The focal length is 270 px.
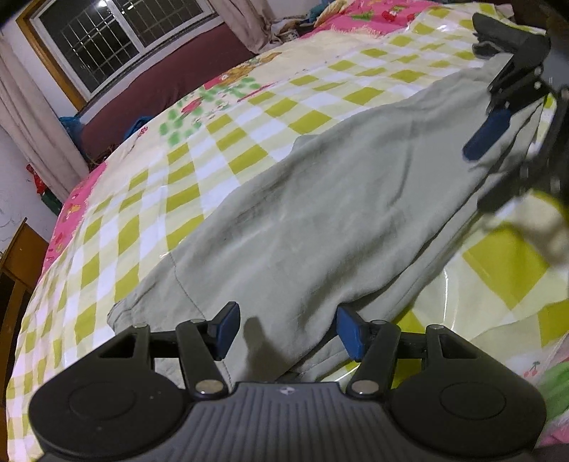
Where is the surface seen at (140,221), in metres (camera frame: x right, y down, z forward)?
(-0.228, -0.038, 0.370)

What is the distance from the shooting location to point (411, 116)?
0.256 meters

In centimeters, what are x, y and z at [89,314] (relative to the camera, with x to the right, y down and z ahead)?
(-29.2, 10.0, 30.5)

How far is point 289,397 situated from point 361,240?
13.5 centimetres

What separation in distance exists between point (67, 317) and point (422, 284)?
50.1 centimetres

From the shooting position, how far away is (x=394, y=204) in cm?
20.1

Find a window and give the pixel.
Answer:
(117, 38)

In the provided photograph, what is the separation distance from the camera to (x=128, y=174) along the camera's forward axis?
592 millimetres

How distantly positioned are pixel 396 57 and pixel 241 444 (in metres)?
0.698

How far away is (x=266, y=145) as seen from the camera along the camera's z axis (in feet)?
1.242

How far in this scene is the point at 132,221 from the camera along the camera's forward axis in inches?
15.13

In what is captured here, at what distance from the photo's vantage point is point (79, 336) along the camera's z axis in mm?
286

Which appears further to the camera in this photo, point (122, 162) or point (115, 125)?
point (115, 125)

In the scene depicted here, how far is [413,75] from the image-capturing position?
1.202 ft

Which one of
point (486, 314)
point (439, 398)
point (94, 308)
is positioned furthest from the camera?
point (94, 308)

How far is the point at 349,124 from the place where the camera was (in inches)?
10.43

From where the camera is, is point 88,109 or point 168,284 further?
point 88,109

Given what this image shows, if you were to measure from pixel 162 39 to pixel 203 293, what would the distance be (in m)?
2.402
